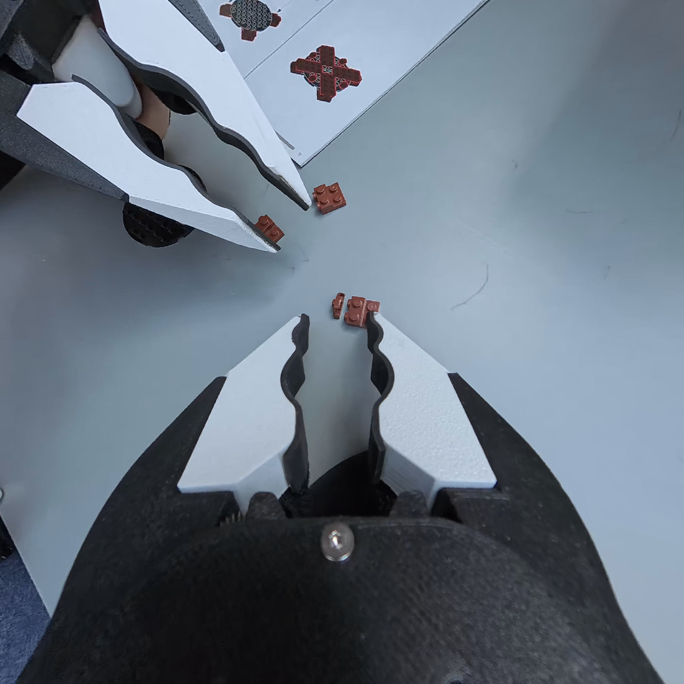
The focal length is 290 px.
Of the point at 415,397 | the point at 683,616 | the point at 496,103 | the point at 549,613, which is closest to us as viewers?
the point at 549,613

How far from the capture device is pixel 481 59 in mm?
187

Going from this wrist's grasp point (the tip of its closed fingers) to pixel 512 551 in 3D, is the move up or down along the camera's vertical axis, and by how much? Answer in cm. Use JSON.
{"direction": "down", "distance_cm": 5.1}

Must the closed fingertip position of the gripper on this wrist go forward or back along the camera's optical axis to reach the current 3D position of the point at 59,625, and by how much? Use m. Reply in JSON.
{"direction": "back", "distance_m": 0.109}

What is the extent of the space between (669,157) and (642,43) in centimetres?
7.9

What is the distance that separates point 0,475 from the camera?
0.598 ft

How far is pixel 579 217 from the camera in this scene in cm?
15.6

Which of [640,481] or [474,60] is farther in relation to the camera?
[474,60]

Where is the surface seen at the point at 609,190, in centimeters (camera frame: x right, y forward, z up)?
(14.6, 15.6, 8.3)

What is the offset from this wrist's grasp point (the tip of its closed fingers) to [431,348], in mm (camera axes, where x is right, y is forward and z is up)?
(50, 2, -17)

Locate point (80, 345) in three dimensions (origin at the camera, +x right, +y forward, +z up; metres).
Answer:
(-0.176, 0.193, -0.003)

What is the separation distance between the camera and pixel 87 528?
16.6cm

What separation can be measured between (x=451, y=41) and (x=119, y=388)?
316 millimetres

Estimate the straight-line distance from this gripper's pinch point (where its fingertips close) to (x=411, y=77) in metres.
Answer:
0.176

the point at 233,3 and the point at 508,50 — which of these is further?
the point at 233,3

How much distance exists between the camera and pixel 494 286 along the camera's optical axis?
0.156 meters

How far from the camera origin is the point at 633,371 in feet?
0.450

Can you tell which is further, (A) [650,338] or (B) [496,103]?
(B) [496,103]

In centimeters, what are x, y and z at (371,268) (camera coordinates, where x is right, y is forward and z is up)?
(1.8, 17.0, 4.3)

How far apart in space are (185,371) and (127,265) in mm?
92

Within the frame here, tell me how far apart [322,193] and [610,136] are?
167 millimetres

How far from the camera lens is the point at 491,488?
6.3 cm

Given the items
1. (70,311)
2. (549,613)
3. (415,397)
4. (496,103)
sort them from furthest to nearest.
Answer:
(70,311) → (496,103) → (415,397) → (549,613)

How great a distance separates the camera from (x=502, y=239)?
161mm

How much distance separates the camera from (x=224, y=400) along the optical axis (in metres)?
0.084

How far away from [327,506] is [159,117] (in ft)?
0.770

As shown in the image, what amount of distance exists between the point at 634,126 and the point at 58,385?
383 mm
